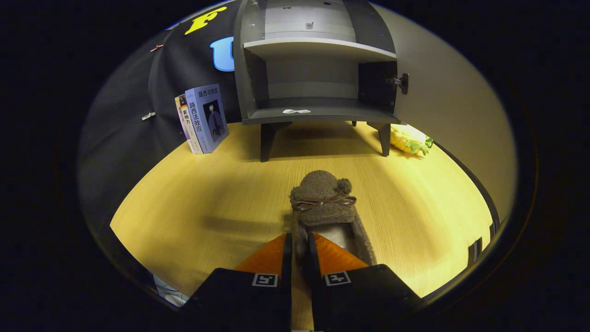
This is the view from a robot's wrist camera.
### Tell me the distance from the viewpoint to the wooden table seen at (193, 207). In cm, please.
That's 23.3 cm.

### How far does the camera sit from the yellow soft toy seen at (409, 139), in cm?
I'd estimate 34.1 cm.

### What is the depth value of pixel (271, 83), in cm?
43.7 cm.

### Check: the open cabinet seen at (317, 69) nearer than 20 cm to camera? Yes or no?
No

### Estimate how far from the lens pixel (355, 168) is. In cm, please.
Around 32.3 cm.

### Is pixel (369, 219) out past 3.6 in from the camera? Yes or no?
Yes

